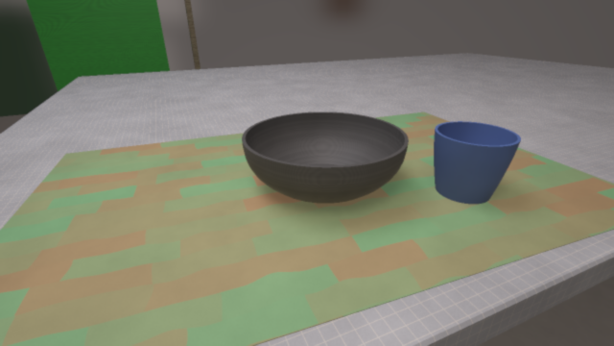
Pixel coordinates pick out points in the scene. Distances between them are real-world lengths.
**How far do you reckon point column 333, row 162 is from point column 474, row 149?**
151 mm

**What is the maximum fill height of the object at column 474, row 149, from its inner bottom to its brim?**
52 mm

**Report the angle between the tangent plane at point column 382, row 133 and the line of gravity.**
9 degrees

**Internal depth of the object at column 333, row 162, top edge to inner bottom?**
52 mm

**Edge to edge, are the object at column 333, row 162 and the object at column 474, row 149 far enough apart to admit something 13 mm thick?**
yep

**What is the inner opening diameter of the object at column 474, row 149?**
65 mm

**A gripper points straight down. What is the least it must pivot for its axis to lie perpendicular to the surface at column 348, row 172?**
88 degrees

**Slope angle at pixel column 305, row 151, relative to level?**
40 degrees

